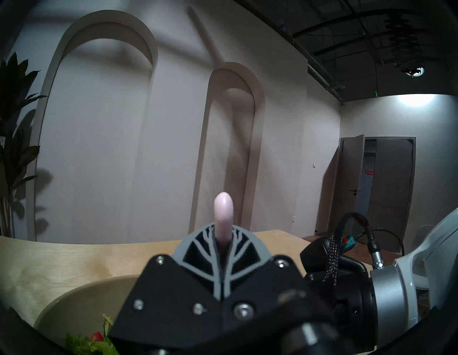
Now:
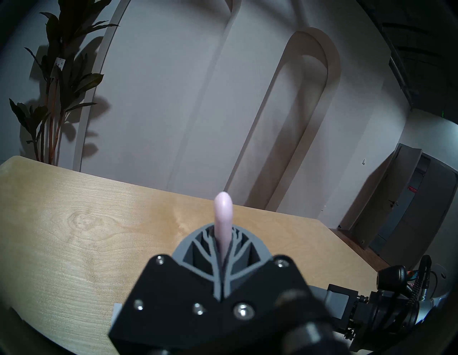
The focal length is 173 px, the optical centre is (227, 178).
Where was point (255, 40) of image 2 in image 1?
[179, 86]
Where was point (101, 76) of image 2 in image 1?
[37, 147]
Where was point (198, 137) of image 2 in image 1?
[147, 187]
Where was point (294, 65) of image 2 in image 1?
[221, 100]
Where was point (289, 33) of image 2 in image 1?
[208, 72]
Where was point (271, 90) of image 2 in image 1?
[207, 127]
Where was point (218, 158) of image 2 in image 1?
[173, 202]
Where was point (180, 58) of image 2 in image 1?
[112, 116]
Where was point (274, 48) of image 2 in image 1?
[198, 89]
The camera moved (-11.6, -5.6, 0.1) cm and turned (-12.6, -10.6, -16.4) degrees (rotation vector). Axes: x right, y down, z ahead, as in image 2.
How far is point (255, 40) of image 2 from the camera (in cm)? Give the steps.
Same point in image 1: (179, 86)
Lens distortion: too large to triangulate
Estimated depth ≈ 136.8 cm
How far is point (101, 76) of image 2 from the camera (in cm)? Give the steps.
Same point in image 1: (37, 147)
Lens distortion: too large to triangulate
Estimated depth ≈ 101.6 cm
